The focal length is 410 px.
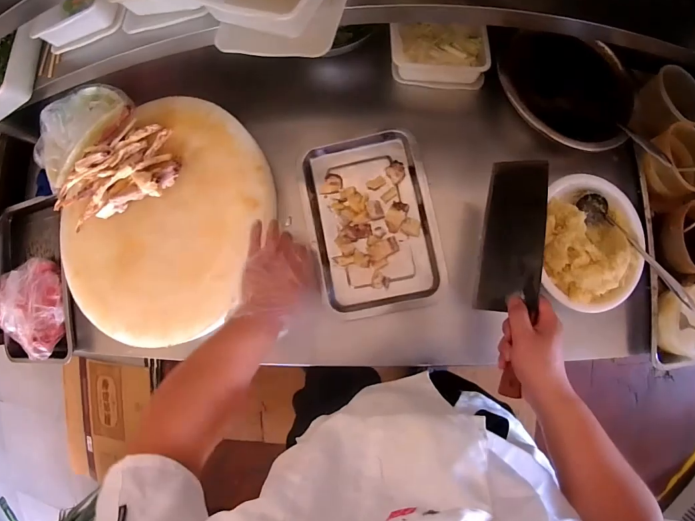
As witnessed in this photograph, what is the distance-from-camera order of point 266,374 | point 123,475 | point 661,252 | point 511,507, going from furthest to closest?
1. point 266,374
2. point 661,252
3. point 123,475
4. point 511,507

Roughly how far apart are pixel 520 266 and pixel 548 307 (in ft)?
0.217

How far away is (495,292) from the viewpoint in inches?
21.13

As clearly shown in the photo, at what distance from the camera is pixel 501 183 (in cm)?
54.2

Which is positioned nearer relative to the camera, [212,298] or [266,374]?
[212,298]

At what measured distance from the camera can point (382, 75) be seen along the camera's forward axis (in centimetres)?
75.2

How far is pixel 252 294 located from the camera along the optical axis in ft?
1.823

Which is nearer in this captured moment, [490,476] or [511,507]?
[511,507]

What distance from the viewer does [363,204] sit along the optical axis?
0.682 meters

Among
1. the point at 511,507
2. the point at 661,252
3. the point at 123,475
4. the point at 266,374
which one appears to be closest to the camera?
the point at 511,507

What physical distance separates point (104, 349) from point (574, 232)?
3.149ft

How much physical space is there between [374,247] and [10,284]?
79.5 centimetres

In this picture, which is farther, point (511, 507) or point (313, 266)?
point (313, 266)

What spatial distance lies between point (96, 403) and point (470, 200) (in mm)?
1861

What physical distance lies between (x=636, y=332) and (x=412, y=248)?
0.501 meters

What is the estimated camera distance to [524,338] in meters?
0.445

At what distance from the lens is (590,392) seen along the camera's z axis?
1.418 metres

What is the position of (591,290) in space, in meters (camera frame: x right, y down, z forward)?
(0.396, 0.041, 0.577)

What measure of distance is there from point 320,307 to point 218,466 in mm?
1378

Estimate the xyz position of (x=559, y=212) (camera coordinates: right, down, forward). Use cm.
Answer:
(33.9, -8.2, 59.0)

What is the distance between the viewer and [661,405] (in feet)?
4.755

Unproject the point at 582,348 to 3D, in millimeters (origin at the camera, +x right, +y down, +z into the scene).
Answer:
(454, 161, 682)

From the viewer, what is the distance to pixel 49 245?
78.2 centimetres
